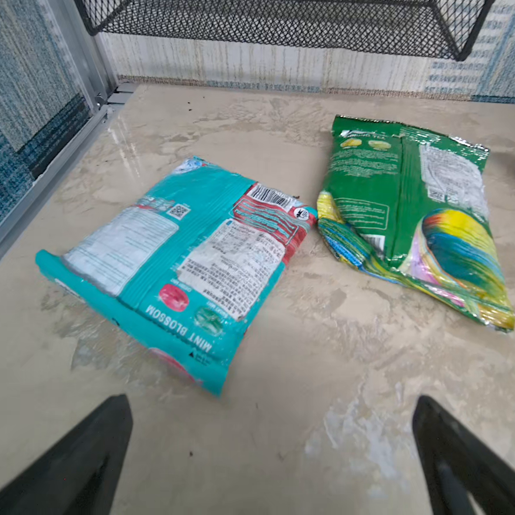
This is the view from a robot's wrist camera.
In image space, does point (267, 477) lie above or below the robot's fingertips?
below
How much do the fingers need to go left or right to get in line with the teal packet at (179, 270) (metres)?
left: 0.050 m
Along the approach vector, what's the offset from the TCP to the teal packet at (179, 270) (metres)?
0.085 m
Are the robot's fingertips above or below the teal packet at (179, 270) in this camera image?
below
